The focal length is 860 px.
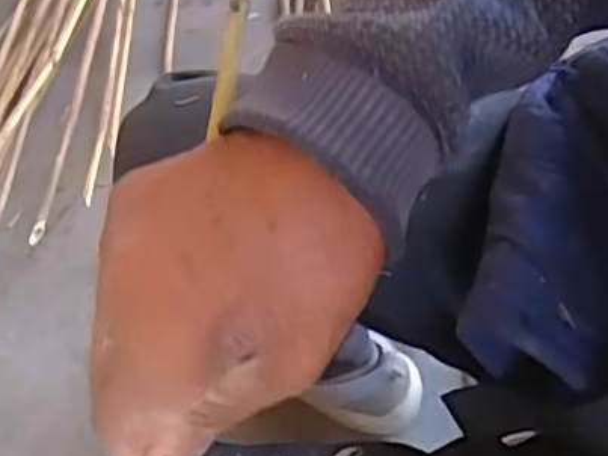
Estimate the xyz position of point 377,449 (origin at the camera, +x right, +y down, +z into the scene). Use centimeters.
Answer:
(3.6, 11.4, 47.2)

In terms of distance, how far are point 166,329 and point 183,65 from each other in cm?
101.2

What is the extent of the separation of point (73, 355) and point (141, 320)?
70.3 cm

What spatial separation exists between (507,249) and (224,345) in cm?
20.1

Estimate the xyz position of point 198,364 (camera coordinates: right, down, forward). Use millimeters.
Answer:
(-31, 38, 247)

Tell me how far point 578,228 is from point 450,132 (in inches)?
6.97

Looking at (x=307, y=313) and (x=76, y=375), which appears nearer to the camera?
(x=307, y=313)

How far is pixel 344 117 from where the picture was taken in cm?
25.1

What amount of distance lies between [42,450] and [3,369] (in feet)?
0.321

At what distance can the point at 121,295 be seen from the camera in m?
0.246

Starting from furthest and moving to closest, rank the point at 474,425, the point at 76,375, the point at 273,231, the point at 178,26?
the point at 178,26
the point at 76,375
the point at 474,425
the point at 273,231

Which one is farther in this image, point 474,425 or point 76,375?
point 76,375

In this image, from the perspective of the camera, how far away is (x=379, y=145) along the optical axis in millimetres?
251

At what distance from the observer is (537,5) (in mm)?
290

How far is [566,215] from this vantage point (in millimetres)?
420

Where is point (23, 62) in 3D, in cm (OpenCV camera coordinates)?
(-35.5, -20.8, 103.5)

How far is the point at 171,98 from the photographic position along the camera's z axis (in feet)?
1.578

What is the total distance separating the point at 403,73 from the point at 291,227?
56mm

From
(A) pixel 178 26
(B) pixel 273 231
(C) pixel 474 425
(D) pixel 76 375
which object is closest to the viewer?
(B) pixel 273 231

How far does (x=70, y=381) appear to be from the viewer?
893mm

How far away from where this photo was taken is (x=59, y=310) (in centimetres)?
93.6

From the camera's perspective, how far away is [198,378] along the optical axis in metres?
0.249
